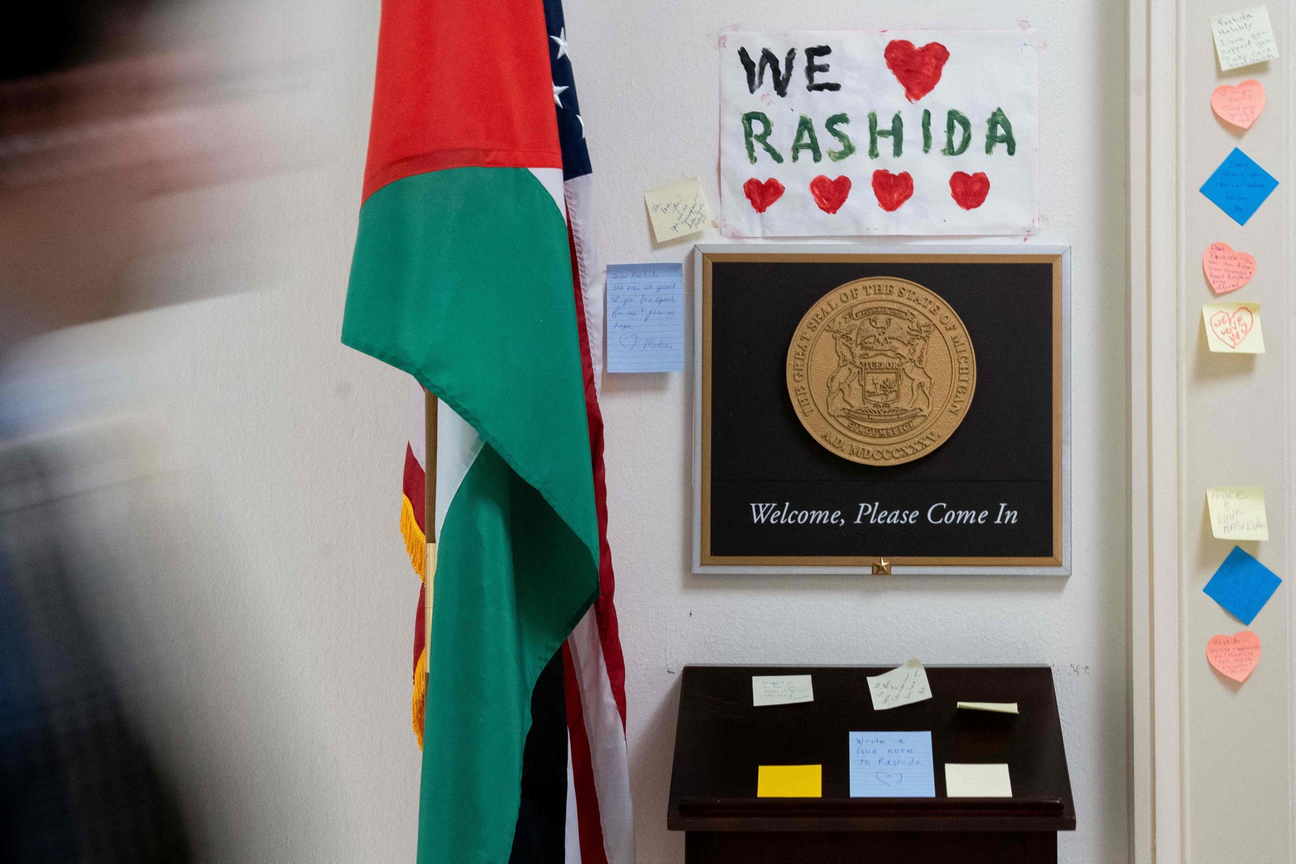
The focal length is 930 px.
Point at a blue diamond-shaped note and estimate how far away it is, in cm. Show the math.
Pixel: (1239, 185)
Edge pixels: (1215, 205), (1262, 169)
Apparent size = sqrt((1262 - 1215)^2 + (205 - 169)^2) = 59 px
Real size: about 8.0 cm
Distance = focal length * real size / apparent size = 930 * 8.0 / 59 = 126.1 cm
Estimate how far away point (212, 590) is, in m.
1.17
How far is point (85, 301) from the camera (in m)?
1.04
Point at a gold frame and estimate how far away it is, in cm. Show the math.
Pixel: (881, 259)
Edge pixels: (703, 420), (1063, 397)
Apparent size = sqrt((1063 - 703)^2 + (420 - 397)^2) = 361 px
Real size: about 49.8 cm
Distance = focal length * real size / apparent size = 930 * 49.8 / 361 = 128.3 cm
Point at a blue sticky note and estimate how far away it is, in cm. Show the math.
Pixel: (646, 318)
Edge pixels: (646, 264), (646, 371)
Apparent size = 371 - 264 = 107 px
Real size: about 14.8 cm
Distance = focal length * real size / apparent size = 930 * 14.8 / 107 = 128.6 cm
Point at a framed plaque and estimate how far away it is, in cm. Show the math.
Pixel: (883, 409)
Edge pixels: (696, 404), (1067, 412)
Apparent size = sqrt((1067 - 696)^2 + (412 - 404)^2) = 371 px
Real size: about 51.2 cm
Distance = focal length * real size / apparent size = 930 * 51.2 / 371 = 128.3 cm
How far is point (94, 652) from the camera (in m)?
1.04
